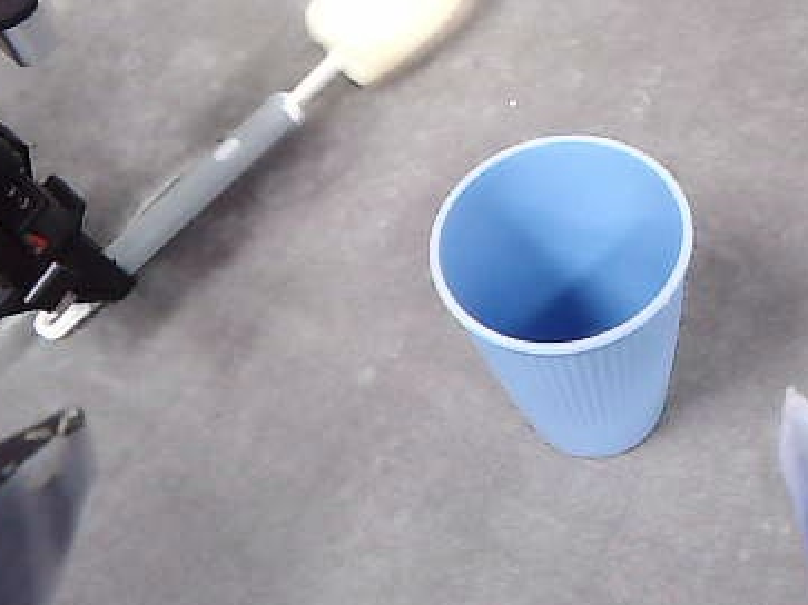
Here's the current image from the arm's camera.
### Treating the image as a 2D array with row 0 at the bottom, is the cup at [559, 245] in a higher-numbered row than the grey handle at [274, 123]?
No.

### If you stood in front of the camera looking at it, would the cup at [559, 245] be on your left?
Yes.

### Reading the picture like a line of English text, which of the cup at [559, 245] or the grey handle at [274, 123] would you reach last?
The cup.

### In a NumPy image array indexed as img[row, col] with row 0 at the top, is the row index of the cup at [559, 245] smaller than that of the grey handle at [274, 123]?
No.

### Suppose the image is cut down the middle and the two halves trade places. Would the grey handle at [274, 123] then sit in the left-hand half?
No.

